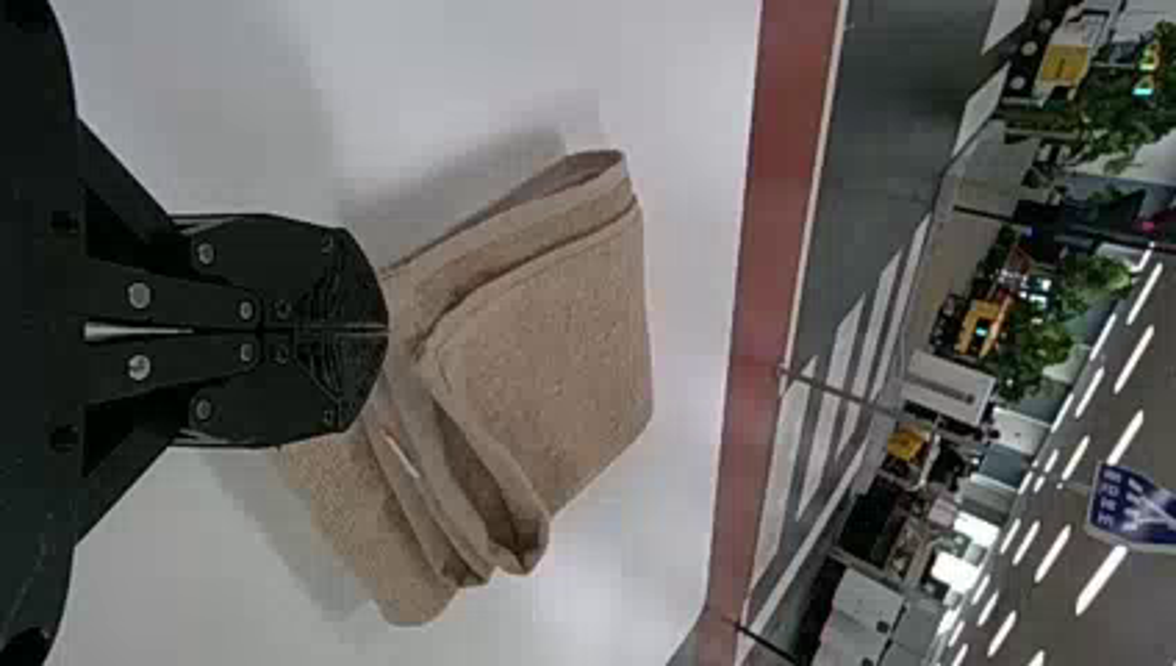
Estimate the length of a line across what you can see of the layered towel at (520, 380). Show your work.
Physical span ≈ 19.7 cm
Opposite edges: (314, 510), (643, 303)
Span in the image = sqrt((643 - 314)^2 + (510 - 303)^2) = 389 px
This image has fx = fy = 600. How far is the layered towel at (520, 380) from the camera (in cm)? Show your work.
Distance = focal length * physical span / span in the image = 600 * 19.7 / 389 = 30.4 cm
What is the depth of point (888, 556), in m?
7.978
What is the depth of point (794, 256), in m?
3.171
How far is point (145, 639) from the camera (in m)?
0.234
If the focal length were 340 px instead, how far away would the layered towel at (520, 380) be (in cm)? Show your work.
Distance = focal length * physical span / span in the image = 340 * 19.7 / 389 = 17.2 cm
